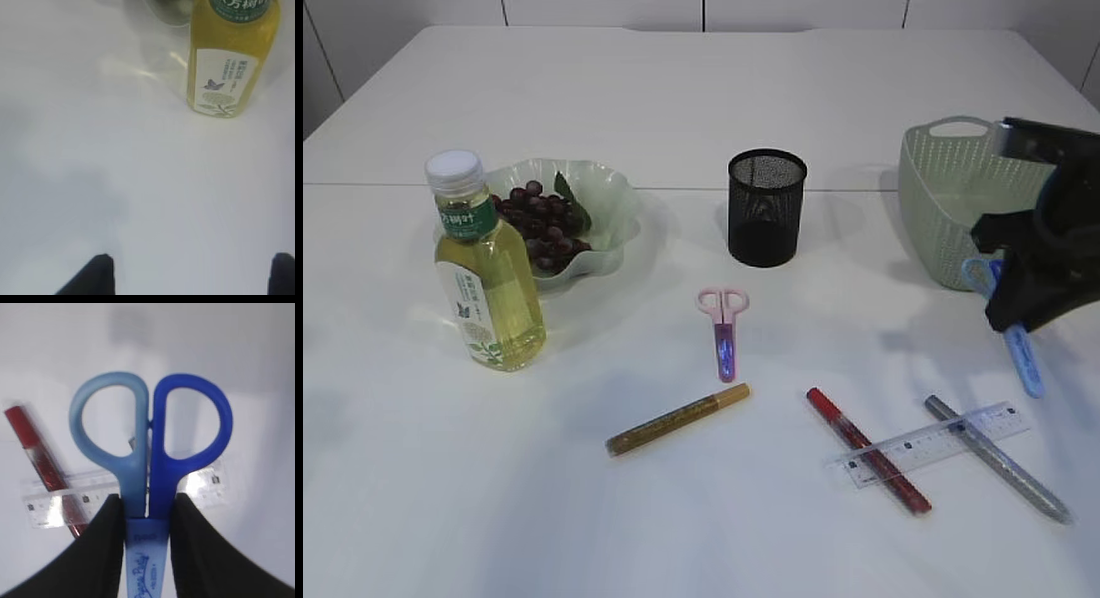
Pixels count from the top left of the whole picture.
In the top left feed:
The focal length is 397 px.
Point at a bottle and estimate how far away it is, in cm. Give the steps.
Location: (232, 55)
Endpoints: (189, 53), (267, 57)
Span in the image = √((267 − 189)² + (57 − 53)²) = 78 px
Physical span ≈ 5.5 cm
Depth = focal length × physical span ÷ span in the image = 397 × 5.5 ÷ 78 = 28.0 cm
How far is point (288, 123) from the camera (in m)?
0.389
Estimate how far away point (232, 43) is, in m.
0.258
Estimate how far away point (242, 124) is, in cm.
38.8
